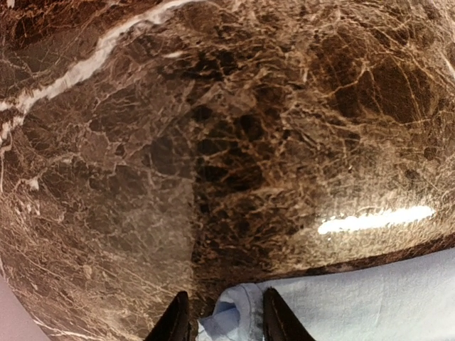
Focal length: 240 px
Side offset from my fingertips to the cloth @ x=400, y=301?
Roughly 8.1 cm to the right for the cloth @ x=400, y=301.
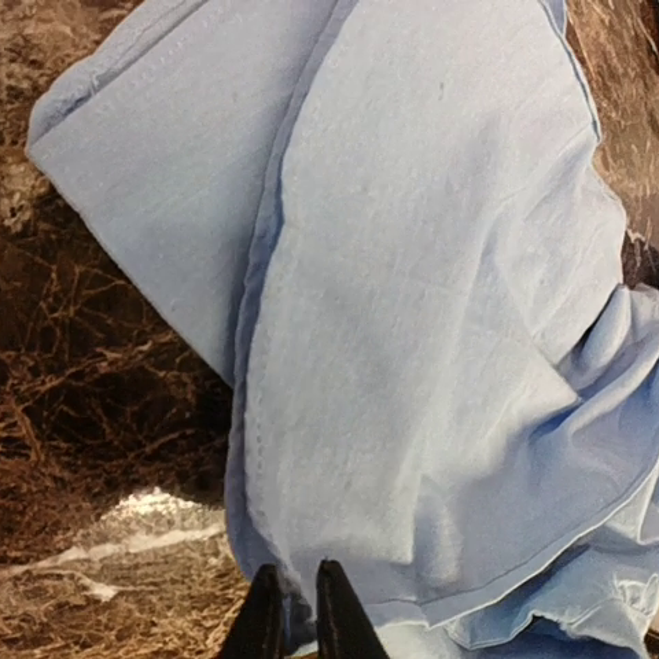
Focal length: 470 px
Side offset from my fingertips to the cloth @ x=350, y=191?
Roughly 1.5 cm to the right for the cloth @ x=350, y=191.
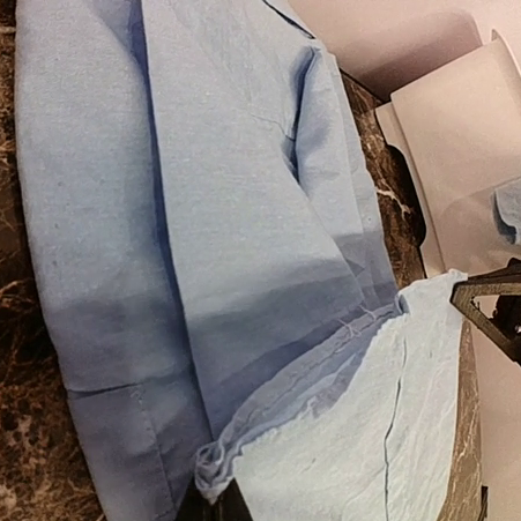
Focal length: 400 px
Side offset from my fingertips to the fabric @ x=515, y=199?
Roughly 27.7 cm to the right for the fabric @ x=515, y=199.
